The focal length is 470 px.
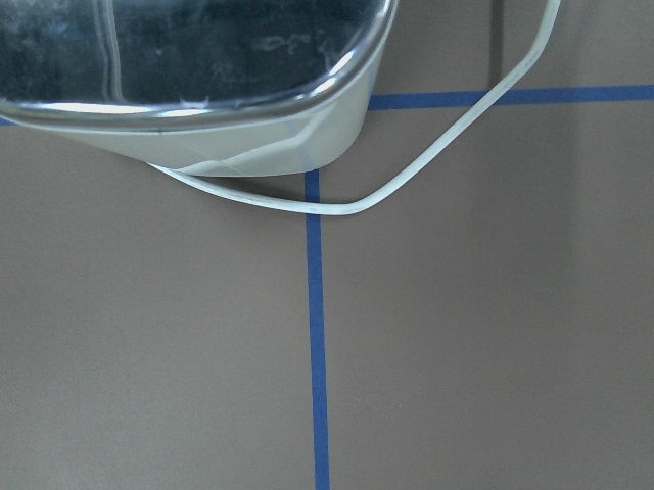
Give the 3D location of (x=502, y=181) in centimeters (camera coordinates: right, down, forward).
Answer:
(12.1, -4.5, 32.7)

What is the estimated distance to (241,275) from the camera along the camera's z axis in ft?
1.10

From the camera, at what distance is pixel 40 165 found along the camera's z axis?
13.18 inches

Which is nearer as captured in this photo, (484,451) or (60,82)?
(60,82)

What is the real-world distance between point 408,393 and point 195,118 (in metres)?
0.26

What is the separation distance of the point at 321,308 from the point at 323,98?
0.21 meters

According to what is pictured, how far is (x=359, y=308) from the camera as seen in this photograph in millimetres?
336

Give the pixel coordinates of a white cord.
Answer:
(431,152)

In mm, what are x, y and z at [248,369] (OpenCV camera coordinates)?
(-56, 88, 341)

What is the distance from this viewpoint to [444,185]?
1.077 feet

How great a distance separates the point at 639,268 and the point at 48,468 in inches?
17.67

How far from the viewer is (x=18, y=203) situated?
337 millimetres

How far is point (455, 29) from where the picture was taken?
0.32 meters

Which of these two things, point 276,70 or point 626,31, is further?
point 626,31

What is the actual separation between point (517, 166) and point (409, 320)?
5.10 inches

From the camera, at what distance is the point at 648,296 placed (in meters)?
0.33

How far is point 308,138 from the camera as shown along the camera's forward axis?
0.20 metres
